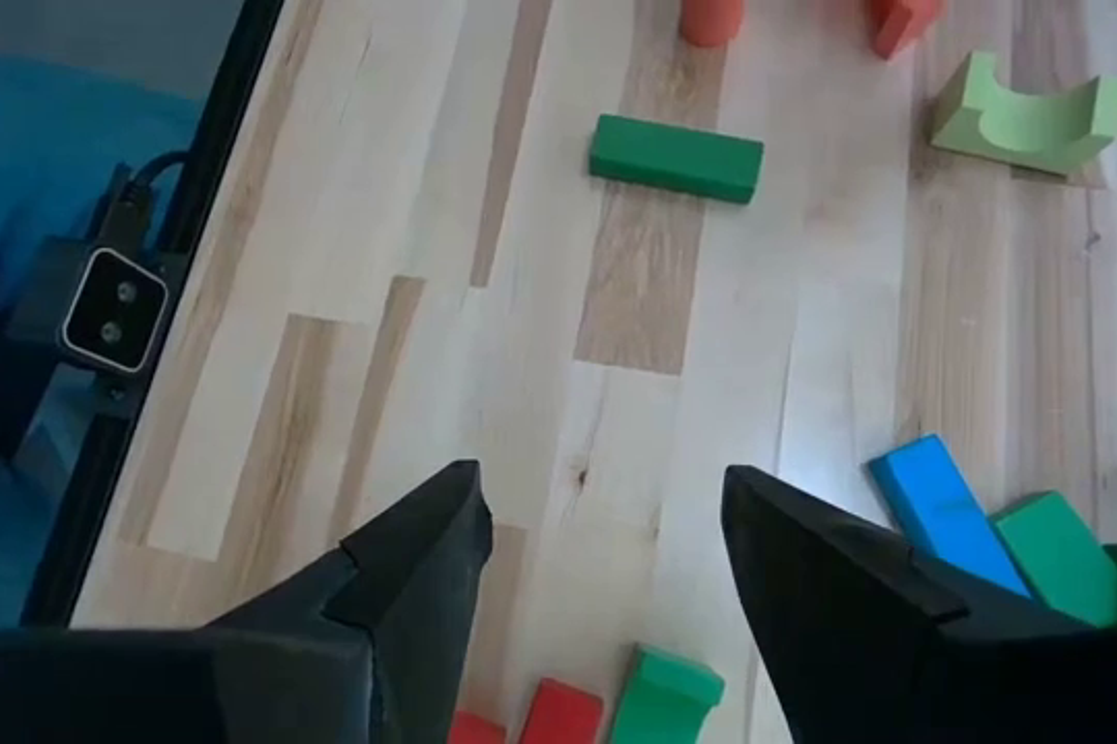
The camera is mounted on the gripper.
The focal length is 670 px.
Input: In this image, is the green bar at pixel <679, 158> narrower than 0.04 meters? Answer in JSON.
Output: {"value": true}
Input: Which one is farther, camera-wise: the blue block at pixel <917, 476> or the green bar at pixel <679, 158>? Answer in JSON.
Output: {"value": "green bar"}
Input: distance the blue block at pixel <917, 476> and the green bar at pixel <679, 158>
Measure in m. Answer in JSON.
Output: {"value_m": 0.163}
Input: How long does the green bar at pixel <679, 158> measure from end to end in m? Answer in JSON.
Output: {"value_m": 0.074}
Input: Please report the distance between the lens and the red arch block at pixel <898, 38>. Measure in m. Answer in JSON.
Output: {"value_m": 0.302}
